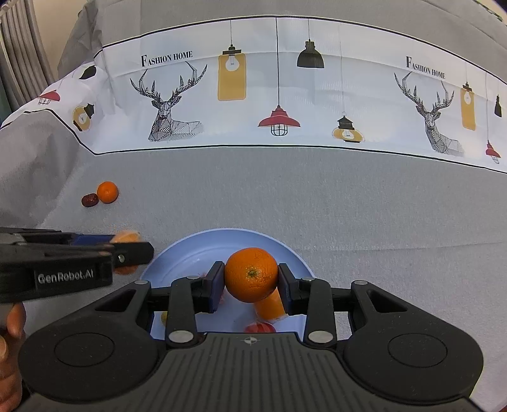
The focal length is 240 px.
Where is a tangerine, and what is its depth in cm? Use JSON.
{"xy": [106, 190], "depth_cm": 33.8}
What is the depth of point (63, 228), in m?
0.319
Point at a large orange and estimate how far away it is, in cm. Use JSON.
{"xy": [250, 273], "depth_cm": 13.0}
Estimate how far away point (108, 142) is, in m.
0.467
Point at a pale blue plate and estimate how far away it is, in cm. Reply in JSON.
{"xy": [192, 255], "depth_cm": 27.5}
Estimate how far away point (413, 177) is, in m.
0.352
